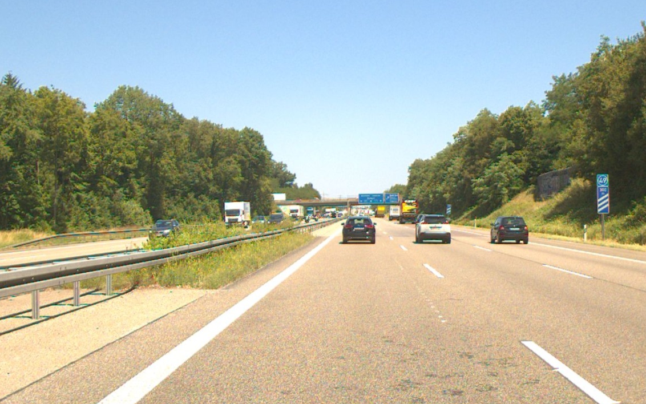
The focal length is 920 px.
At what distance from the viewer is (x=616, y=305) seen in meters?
15.5

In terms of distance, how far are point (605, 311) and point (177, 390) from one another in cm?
867

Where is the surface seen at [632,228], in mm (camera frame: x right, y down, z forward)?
(16536, 1343, 48346)

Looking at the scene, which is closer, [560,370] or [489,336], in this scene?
[560,370]

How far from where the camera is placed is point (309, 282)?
822 inches

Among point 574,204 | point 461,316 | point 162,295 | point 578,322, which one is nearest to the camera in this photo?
point 578,322

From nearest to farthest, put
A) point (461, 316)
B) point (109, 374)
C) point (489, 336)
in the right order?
point (109, 374), point (489, 336), point (461, 316)

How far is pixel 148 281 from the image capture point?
19095mm

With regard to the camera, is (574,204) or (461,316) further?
(574,204)

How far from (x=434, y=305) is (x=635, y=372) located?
22.6 ft

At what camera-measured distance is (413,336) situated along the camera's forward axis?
11.6m

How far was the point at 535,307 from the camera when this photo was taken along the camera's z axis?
15.3 m

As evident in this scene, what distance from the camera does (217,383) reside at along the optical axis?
836 cm

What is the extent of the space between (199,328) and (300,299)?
14.2 feet

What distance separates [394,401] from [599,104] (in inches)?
2824

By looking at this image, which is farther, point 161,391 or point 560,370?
point 560,370

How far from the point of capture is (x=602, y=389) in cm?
795

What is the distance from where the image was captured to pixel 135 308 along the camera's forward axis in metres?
15.2

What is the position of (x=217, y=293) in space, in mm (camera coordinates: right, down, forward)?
(-2026, 1691, 17979)

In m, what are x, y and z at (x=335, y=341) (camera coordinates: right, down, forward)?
(0.15, 1.60, 11.11)

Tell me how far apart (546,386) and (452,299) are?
8.57 metres

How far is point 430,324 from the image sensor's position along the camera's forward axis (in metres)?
12.8

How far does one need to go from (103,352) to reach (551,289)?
1096 centimetres
